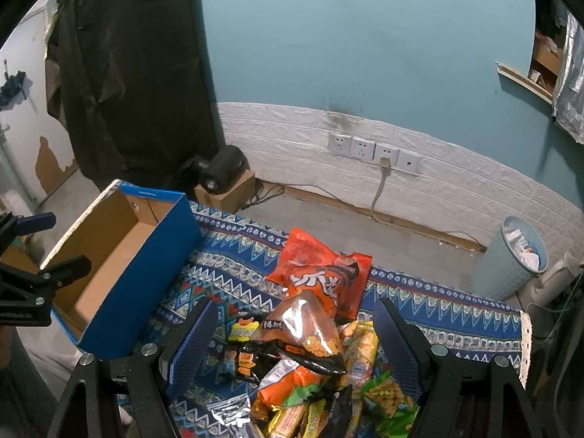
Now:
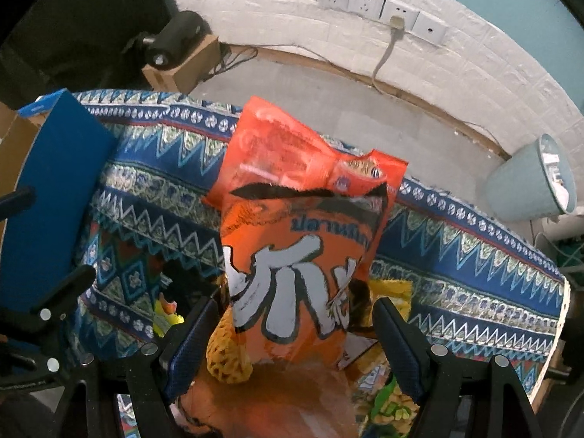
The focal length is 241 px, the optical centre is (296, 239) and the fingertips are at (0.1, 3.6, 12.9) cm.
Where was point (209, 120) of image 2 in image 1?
[270, 237]
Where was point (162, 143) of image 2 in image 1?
[242, 246]
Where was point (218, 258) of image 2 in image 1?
[271, 309]
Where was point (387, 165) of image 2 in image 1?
[361, 259]
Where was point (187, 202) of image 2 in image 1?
[256, 279]
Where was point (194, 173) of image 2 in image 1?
[260, 264]
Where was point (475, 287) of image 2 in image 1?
[430, 325]
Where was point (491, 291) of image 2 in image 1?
[445, 327]
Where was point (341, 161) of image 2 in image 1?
[338, 258]
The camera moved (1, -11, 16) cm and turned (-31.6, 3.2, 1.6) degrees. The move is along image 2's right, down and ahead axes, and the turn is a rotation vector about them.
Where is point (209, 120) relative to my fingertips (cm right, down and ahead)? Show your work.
Match in image 1: (270, 237)
Lens distortion: too large to triangulate
Estimated depth ≈ 19.5 cm
Right of the camera ≈ -8.1 cm
Down from the camera ≈ -11.2 cm
Offset = (right, down, depth) − fingertips = (-8.1, -11.2, 19.5) − (0.1, 3.6, 12.9) = (-8.2, -14.8, 6.6) cm
Is that point where the fingertips would close? no
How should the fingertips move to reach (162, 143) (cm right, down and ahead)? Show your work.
Match in image 1: (242, 246)
Lens distortion: too large to triangulate
Estimated depth ≈ 19.4 cm
Right of the camera ≈ -13.0 cm
Down from the camera ≈ -9.3 cm
Offset = (right, down, depth) − fingertips = (-13.0, -9.3, 19.4) − (0.1, 3.6, 12.9) = (-13.1, -12.9, 6.5) cm
Is that point where the fingertips would close? no
